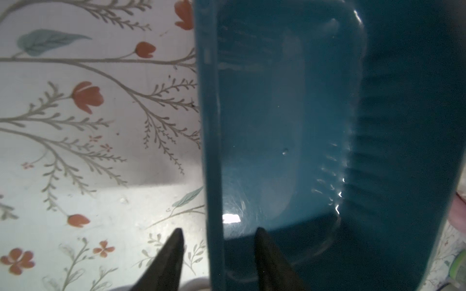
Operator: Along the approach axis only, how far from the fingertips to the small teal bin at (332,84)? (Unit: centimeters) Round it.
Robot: Approx. 8cm
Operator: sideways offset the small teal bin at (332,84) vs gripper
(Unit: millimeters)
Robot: 94mm to the right
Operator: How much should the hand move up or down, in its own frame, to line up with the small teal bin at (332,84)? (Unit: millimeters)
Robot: 68mm up
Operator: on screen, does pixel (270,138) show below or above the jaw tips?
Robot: Above
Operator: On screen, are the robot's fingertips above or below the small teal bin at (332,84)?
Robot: Below
